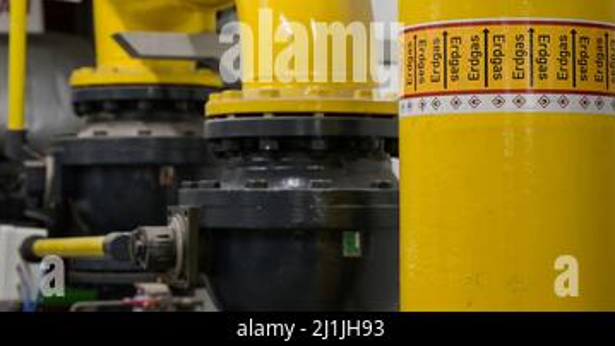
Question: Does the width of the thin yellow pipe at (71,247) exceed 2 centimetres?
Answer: yes

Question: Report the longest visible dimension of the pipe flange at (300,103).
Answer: 28 centimetres

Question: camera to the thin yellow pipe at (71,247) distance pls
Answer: 364 centimetres

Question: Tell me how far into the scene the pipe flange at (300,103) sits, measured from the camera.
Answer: 329 centimetres

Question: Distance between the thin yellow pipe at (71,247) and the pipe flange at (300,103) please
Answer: 57 centimetres

